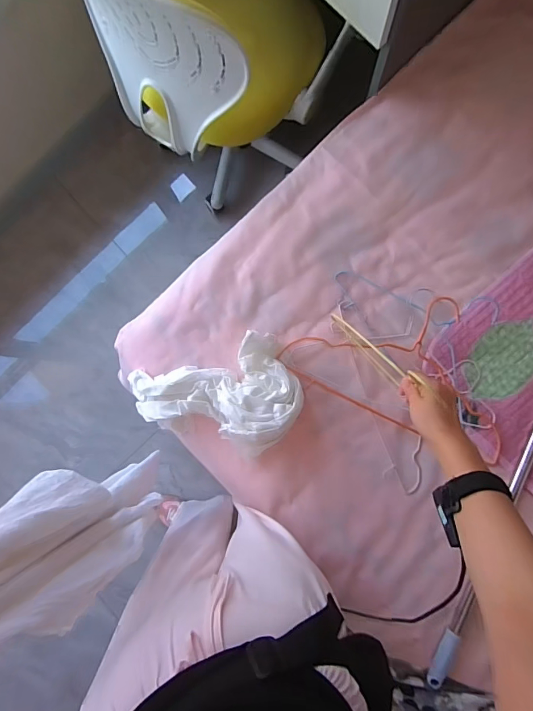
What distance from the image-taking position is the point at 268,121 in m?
0.98

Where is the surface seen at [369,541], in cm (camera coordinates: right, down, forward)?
(19.1, 35.4, 76.8)

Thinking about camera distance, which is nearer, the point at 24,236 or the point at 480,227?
the point at 480,227

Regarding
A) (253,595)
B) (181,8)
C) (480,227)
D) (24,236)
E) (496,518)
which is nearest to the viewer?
(496,518)

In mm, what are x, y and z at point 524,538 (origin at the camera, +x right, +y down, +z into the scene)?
(237, 171, 384)

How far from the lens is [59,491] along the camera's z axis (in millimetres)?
508

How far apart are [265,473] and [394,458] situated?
240 mm

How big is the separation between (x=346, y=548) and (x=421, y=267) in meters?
0.55

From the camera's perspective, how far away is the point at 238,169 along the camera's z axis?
125.2cm

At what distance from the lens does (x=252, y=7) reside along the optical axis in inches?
33.11

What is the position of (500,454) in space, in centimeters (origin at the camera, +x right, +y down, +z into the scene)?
(42.4, 18.4, 76.0)

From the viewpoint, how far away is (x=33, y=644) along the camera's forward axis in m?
1.18

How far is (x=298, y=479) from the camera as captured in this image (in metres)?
0.78

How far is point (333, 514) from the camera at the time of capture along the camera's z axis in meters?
0.77

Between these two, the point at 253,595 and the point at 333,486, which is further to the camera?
the point at 333,486

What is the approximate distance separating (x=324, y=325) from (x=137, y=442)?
74.8cm

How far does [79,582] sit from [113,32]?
95.8 cm

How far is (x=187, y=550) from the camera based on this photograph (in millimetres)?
738

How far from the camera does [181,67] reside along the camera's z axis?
0.78 meters

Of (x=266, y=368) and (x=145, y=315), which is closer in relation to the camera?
(x=266, y=368)

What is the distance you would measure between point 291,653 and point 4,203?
4.730 feet

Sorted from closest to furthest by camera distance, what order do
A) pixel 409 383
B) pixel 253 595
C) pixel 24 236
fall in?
pixel 253 595
pixel 409 383
pixel 24 236

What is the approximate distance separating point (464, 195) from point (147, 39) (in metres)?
0.64
